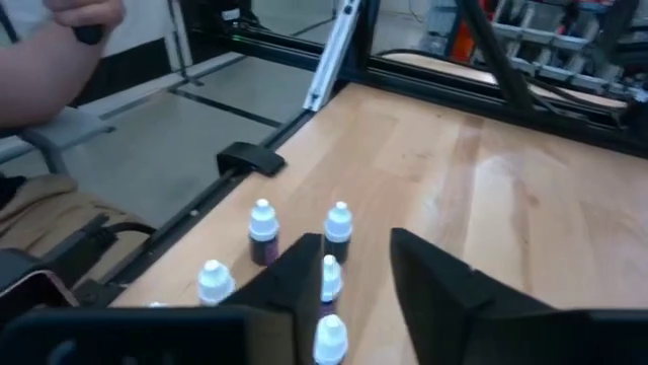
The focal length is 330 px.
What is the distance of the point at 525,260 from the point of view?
240 millimetres

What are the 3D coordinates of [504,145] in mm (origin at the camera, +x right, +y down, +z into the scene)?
(199, -42, 363)

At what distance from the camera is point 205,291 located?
0.16 m

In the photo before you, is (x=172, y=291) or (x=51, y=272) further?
(x=172, y=291)

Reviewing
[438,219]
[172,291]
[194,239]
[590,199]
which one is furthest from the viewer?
[590,199]

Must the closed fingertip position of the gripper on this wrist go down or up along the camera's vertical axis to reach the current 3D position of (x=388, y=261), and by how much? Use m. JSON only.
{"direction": "down", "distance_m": 0.035}

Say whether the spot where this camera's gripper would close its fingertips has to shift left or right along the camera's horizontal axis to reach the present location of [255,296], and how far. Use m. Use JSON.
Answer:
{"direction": "left", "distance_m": 0.024}

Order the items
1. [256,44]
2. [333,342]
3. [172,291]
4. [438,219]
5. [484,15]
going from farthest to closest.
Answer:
[256,44], [484,15], [438,219], [172,291], [333,342]

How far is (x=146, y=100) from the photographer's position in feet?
6.34

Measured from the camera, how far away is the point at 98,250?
0.18 meters

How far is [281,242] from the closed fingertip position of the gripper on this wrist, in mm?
131

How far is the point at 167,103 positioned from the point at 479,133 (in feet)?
6.35

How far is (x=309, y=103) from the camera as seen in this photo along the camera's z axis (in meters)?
0.39

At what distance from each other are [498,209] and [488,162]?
0.07 metres

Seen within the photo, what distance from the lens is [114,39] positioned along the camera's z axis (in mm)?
1746

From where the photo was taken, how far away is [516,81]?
387mm

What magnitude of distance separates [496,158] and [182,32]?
2.30 m

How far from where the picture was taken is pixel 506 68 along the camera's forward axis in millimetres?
382

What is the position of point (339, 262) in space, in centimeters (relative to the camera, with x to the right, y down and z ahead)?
(0.9, 5.2, 21.8)

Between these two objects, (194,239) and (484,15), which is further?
(484,15)

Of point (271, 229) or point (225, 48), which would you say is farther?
point (225, 48)

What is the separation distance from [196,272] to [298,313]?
0.17m

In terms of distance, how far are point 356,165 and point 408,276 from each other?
0.743 ft

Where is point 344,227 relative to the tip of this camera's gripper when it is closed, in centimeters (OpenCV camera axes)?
(0.1, 0.8, 9.2)

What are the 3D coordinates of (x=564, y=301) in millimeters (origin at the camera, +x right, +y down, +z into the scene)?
(158, 78, 215)

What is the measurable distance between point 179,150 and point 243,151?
1418mm

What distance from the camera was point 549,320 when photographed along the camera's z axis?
0.04m
